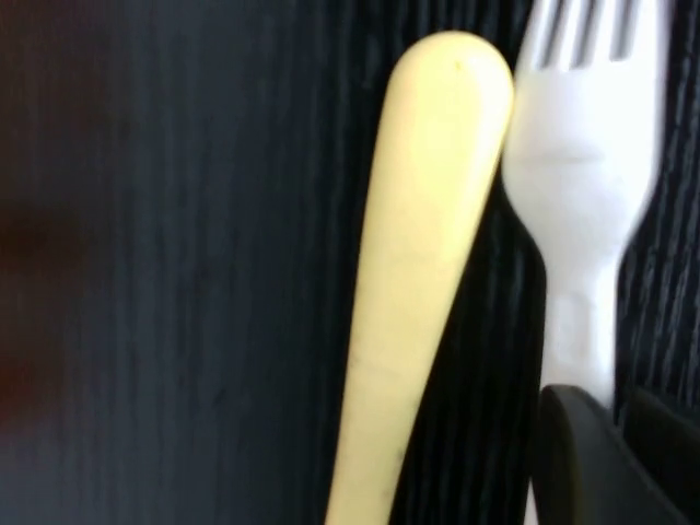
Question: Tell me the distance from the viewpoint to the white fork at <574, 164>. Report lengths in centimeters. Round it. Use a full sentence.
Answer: Seen from the camera, the white fork at <574, 164> lies at a depth of 12 cm.

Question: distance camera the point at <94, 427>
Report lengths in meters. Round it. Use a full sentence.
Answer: In camera coordinates, the point at <94, 427> has a depth of 0.15 m.

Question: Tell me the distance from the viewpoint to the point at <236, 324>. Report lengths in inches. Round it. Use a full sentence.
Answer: The depth of the point at <236, 324> is 6 in.

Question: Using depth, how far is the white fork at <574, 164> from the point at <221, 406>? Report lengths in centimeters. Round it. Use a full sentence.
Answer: The point at <221, 406> lies at a distance from the white fork at <574, 164> of about 9 cm.

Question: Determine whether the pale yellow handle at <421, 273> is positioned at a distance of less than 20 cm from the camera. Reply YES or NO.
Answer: YES

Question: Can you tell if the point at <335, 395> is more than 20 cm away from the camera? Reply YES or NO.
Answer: NO

